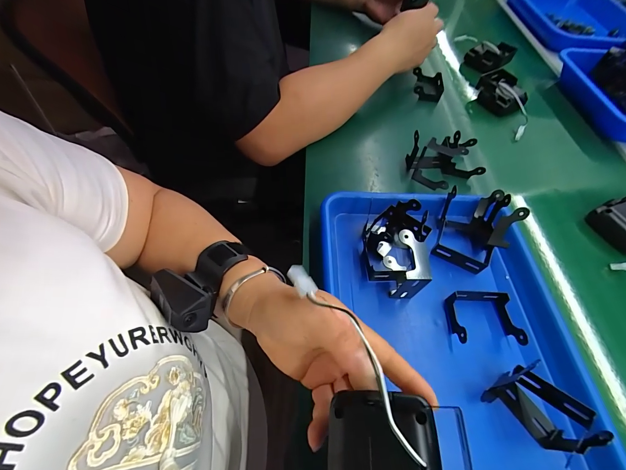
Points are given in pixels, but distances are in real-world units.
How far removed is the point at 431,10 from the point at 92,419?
68.8 cm

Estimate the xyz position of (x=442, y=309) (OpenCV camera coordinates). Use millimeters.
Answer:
(145, 83, 330)

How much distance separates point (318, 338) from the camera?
197mm

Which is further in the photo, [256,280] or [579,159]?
[579,159]

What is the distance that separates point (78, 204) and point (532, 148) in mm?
643

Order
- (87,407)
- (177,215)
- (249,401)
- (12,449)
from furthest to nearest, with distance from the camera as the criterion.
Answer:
(249,401)
(177,215)
(87,407)
(12,449)

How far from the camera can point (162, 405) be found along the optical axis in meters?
0.20

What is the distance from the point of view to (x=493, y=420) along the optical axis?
28.0 cm

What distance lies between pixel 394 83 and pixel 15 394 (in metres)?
0.68

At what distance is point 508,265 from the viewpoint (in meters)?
0.35

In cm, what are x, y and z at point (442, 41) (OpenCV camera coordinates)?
(28.9, -43.1, 65.9)

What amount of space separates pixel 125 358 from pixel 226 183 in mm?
573

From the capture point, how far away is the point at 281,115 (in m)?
0.39

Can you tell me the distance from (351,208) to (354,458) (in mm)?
275

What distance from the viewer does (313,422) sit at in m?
0.21

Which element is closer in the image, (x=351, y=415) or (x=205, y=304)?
(x=351, y=415)

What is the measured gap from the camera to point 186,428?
215 mm

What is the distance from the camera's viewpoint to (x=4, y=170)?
0.518ft

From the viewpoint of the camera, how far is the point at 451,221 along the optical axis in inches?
15.64

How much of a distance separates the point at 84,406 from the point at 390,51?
560mm

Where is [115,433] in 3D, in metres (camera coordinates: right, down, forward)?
(-0.116, 0.117, 0.174)

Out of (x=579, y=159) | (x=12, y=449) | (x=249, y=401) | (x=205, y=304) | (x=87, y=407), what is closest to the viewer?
(x=12, y=449)

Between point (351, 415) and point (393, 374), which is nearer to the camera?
point (351, 415)
